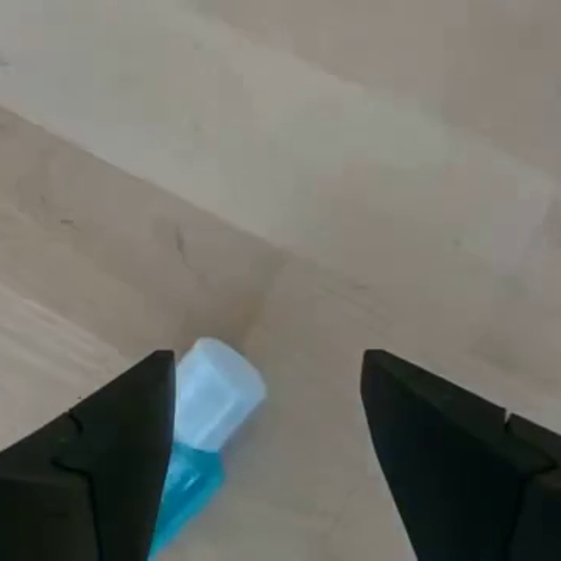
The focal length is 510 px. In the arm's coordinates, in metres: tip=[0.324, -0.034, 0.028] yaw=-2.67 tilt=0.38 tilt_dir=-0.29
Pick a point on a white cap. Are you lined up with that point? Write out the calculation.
White cap: pixel (220, 382)
Spot straight below the gripper: (289, 340)
Error right in the picture ≈ -0.018 m
Error up in the picture ≈ -0.010 m
Picture right, in the arm's axes = (cos(yaw), sin(yaw)) = (cos(-2.67), sin(-2.67)) = (-0.891, -0.454)
Picture up, in the arm's axes = (-sin(yaw), cos(yaw)) = (0.454, -0.891)
Move = error right × picture right + error up × picture up = -0.018 × (-0.891, -0.454) + (-0.010) × (0.454, -0.891) = (0.011, 0.017) m
Target = tip + move = (0.324, -0.034) + (0.011, 0.017) = (0.335, -0.017) m
Distance to move = √(0.011² + 0.017²) = 0.02025 m
Lined up (within 0.02 m)? 0.02025 ≥ 0.02, so no
